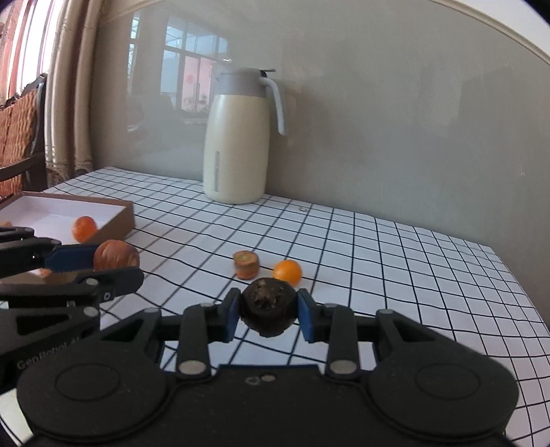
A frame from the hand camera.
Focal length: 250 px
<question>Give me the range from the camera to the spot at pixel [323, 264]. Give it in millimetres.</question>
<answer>Its depth is about 357 millimetres.</answer>
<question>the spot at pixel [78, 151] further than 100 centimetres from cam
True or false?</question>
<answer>False</answer>
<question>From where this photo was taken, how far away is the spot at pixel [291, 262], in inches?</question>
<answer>The camera is 11.9 inches from the spot at pixel [291, 262].</answer>
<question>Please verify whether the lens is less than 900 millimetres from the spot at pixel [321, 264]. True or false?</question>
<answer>True</answer>
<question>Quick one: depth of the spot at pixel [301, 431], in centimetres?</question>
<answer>The spot at pixel [301, 431] sits about 3.8 centimetres away.</answer>
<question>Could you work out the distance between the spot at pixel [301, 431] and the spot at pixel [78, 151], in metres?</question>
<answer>About 0.956 metres.</answer>
